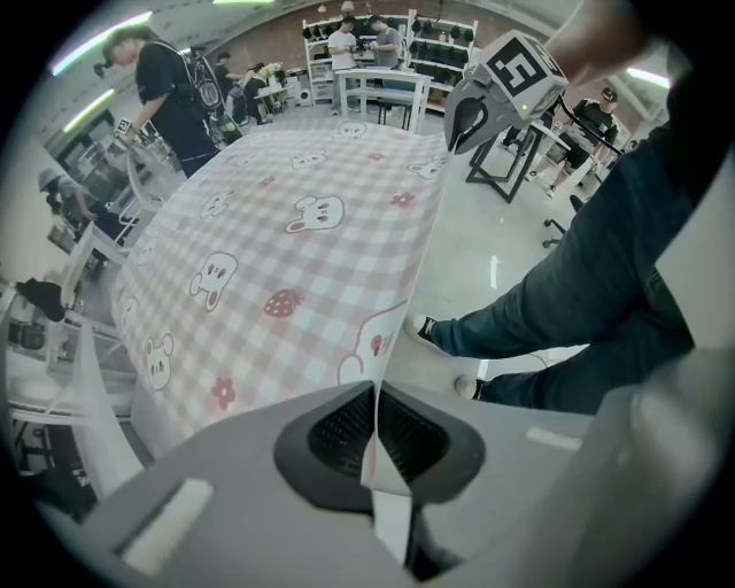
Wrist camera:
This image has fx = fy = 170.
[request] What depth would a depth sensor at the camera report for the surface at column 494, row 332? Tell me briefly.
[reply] Depth: 478 millimeters.
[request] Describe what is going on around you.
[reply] My gripper is holding the edge of a pink and white checked sheet with cartoon animals on it, and a second gripper with a black and white marker holds it further along. Someone in jeans stands on the right, and other people are standing or sitting around the room near tables and shelves.
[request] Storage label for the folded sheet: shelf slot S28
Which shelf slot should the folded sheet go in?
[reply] The folded sheet should go in shelf slot S28.
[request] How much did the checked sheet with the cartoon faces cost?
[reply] I can't tell its price from a photo.
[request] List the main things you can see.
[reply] Checked sheet, two grippers, people, tables, shelves, ceiling lights.
